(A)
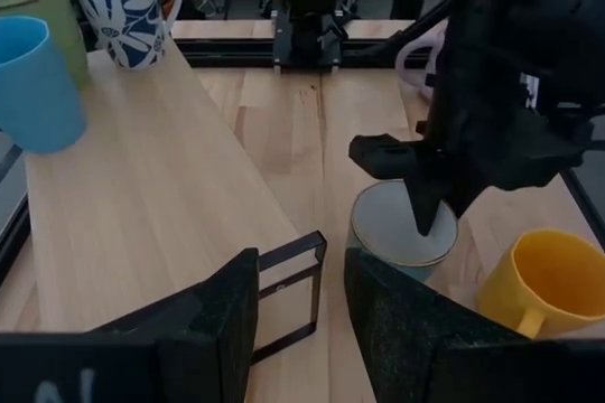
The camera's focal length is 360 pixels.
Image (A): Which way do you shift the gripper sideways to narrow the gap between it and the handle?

right

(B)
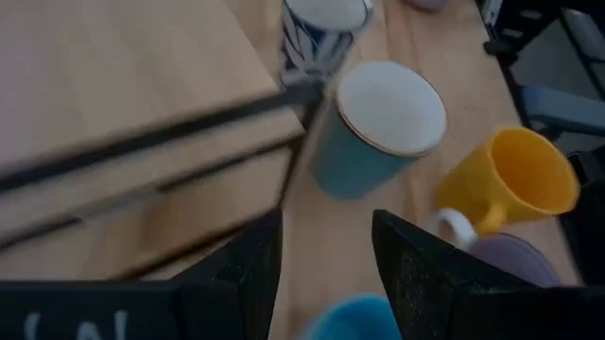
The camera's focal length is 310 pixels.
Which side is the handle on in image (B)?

right

